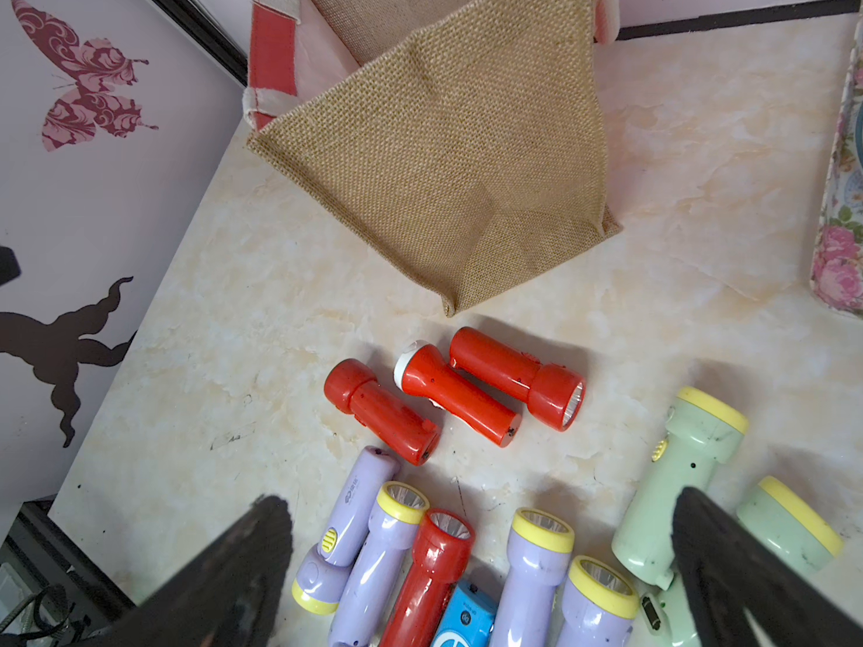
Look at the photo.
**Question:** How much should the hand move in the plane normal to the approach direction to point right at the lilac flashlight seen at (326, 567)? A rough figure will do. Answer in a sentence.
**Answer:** It's 0.13 m to the left and 0.26 m down.

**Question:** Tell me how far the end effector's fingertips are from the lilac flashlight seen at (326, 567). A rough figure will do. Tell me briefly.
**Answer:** Something like 0.32 m.

